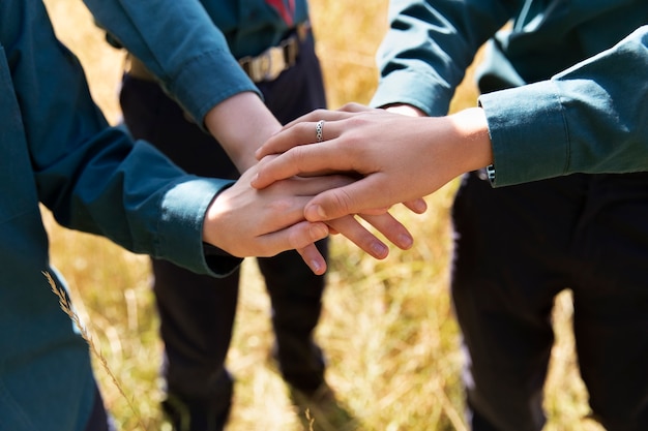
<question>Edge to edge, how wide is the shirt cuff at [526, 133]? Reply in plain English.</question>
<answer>It's about 0.085m across.</answer>
